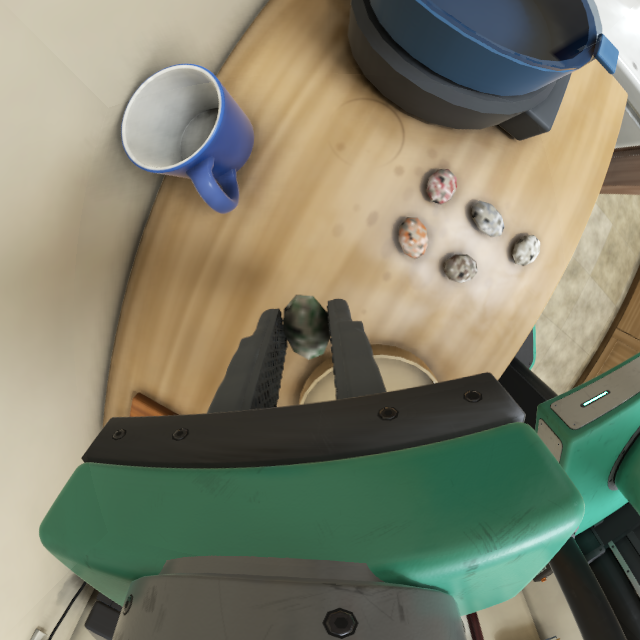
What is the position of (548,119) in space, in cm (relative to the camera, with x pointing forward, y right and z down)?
(17.5, 19.1, -16.7)

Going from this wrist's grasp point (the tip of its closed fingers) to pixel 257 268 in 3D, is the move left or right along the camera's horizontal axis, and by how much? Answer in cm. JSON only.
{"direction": "left", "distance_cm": 5.0}

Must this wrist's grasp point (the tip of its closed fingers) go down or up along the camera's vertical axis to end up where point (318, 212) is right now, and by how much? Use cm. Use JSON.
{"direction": "up", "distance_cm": 9.7}

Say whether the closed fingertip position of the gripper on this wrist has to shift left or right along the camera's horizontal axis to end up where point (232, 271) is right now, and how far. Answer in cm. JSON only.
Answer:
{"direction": "left", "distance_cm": 7.5}

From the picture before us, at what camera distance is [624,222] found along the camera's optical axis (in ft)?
3.264

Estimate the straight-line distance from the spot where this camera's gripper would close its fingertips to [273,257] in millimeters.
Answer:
118

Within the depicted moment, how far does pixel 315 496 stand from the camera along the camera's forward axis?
0.048 meters

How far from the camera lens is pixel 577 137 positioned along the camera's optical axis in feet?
0.732

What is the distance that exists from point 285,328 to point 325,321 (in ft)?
0.075

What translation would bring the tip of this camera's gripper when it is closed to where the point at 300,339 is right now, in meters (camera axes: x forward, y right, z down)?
(-0.011, -0.003, 0.009)

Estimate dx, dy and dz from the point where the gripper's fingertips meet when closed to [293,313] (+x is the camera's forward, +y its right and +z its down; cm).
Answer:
(-1.4, -0.7, -0.5)

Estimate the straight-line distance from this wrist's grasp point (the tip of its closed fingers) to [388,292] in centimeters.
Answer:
12.9

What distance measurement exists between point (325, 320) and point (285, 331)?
0.024 metres

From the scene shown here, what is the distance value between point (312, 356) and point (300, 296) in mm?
36

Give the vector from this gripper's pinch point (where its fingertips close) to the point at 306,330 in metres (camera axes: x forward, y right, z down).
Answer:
(-0.013, 0.000, 0.004)

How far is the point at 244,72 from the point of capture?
8.83 inches

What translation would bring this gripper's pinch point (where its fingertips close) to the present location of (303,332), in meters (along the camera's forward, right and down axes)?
(-0.013, -0.001, 0.005)

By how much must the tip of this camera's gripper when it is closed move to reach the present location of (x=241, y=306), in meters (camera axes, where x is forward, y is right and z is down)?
(0.112, -0.068, -0.015)

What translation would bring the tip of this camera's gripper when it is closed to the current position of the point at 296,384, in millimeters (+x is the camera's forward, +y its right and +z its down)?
(137, -17, 66)

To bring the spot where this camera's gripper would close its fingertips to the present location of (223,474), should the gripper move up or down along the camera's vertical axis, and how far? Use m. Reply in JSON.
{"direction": "down", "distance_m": 0.029}
